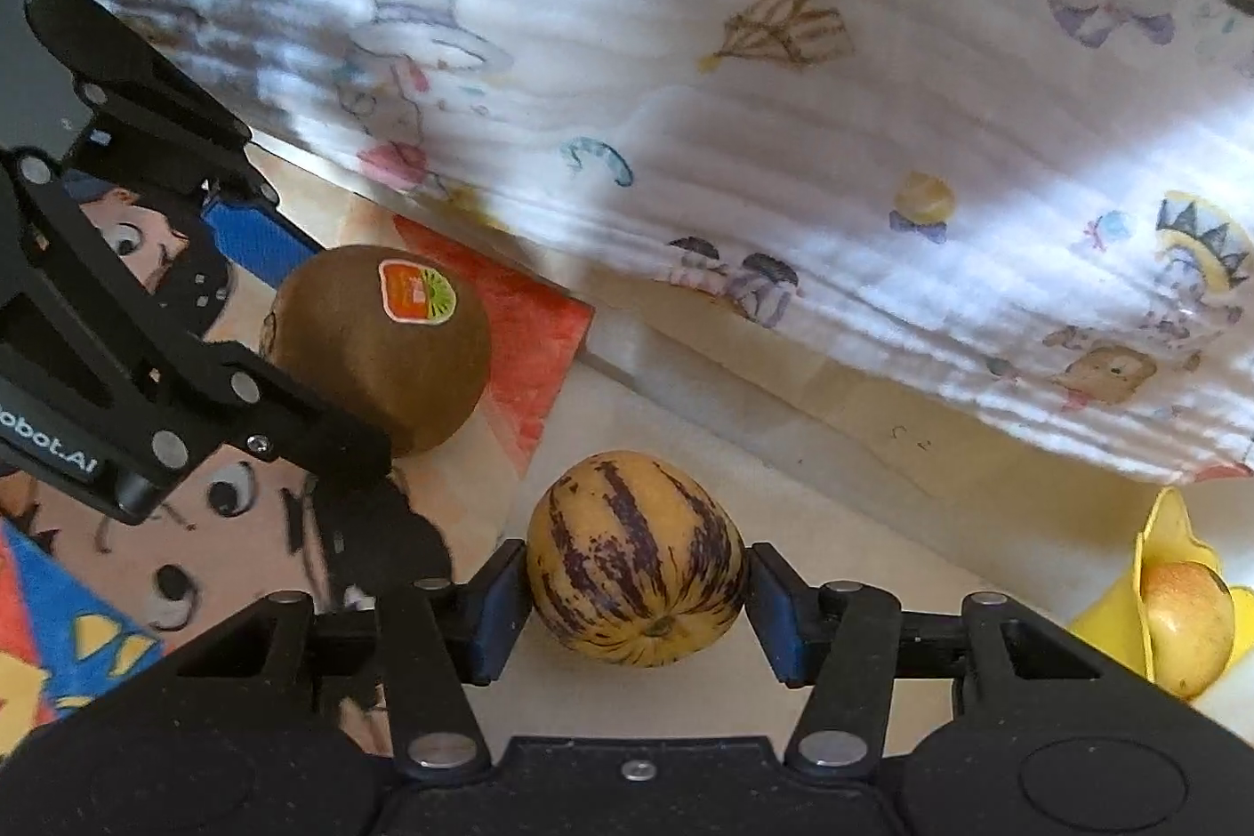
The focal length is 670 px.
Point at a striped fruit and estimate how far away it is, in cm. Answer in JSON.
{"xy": [639, 573], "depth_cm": 12.2}
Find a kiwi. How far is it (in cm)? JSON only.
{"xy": [376, 328], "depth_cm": 14.7}
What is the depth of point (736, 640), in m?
0.194
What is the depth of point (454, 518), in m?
0.177
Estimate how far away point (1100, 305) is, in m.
0.141
